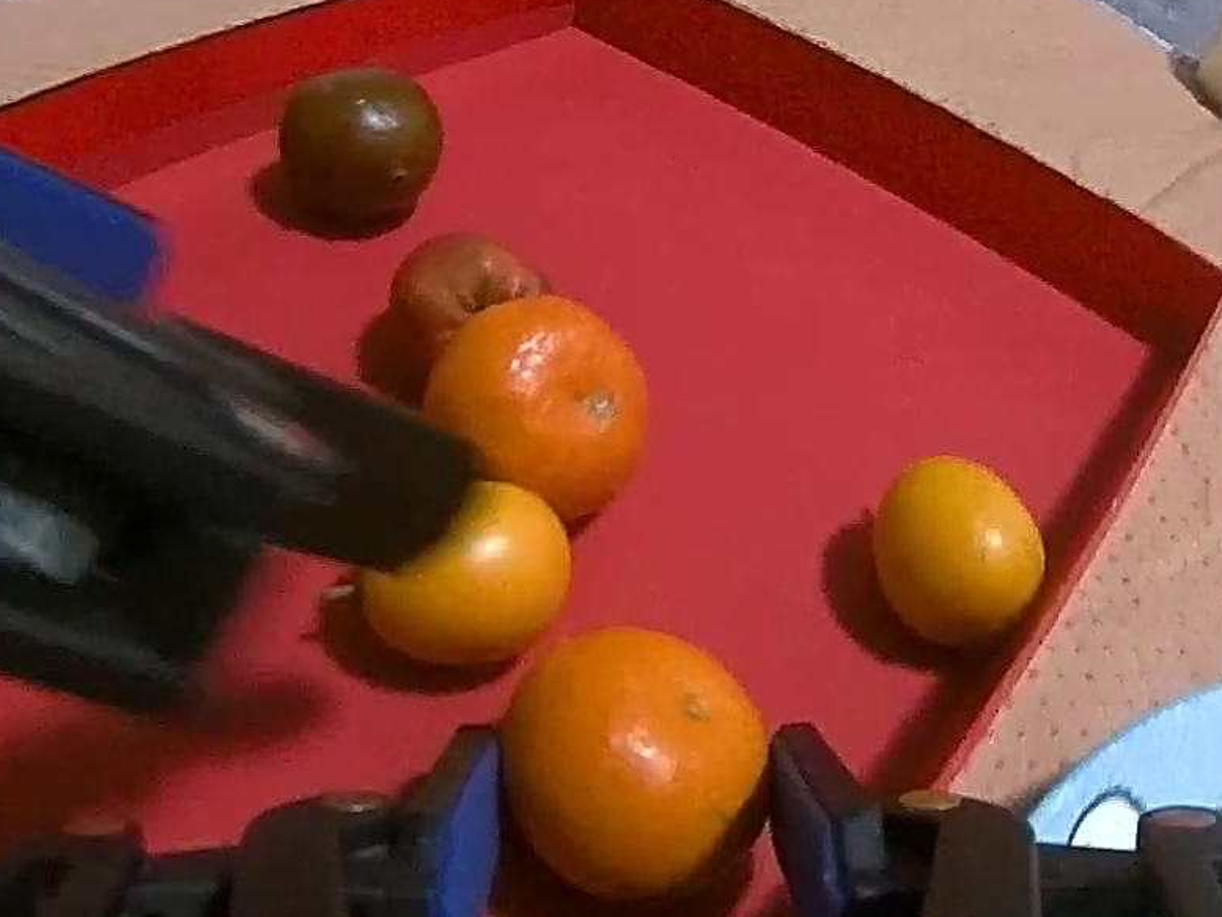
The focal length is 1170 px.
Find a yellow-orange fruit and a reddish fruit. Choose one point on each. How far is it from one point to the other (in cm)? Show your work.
Yellow-orange fruit: pixel (960, 551), depth ≈ 20.4 cm
Reddish fruit: pixel (464, 288), depth ≈ 22.4 cm
Gap across the image ≈ 10.4 cm
Depth gap = 22.4 − 20.4 = 2.0 cm
Distance = √(gap across the image² + depth gap²) = √(10.4² + 2.0²) = 10.6 cm
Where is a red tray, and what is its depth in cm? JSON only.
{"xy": [850, 320], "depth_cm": 29.2}
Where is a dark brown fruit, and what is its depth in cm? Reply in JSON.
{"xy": [362, 147], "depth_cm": 26.0}
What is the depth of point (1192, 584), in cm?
24.6
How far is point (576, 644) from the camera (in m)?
0.146
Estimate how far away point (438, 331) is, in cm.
22.3
